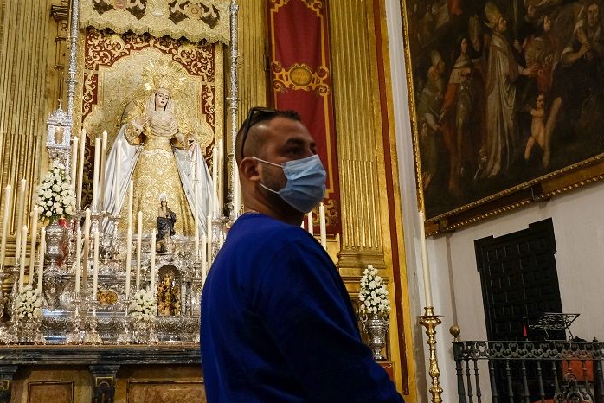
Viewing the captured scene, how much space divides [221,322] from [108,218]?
645 centimetres

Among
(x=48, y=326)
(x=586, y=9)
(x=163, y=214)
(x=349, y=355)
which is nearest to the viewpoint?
(x=349, y=355)

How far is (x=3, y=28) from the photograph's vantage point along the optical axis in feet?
27.7

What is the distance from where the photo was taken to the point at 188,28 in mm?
9190

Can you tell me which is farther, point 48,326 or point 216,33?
point 216,33

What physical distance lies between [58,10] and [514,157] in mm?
5724

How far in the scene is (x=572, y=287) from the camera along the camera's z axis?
23.2ft

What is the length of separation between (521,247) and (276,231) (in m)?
6.44

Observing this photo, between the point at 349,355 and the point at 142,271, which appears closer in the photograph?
the point at 349,355

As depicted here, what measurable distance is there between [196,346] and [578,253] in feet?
12.2

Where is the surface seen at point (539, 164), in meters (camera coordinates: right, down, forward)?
(2.36, -0.38, 7.42)

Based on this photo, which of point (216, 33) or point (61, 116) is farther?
point (216, 33)

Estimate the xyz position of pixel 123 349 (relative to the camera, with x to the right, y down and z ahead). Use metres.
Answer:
(-1.37, 1.13, 5.47)

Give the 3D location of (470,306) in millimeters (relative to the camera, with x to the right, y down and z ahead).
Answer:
(1935, 1208, 8638)

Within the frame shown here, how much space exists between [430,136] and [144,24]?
13.0ft

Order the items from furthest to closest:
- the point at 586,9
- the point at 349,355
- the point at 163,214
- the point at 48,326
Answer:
the point at 163,214 → the point at 586,9 → the point at 48,326 → the point at 349,355

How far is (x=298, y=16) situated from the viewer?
33.3 feet

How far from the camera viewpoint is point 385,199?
9.99 meters

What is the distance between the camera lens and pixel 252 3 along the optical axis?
9872 mm

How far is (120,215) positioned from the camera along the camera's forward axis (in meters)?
8.33

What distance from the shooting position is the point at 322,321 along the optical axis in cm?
170

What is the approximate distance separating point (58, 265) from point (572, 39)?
526cm

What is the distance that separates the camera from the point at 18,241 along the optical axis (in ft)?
20.4
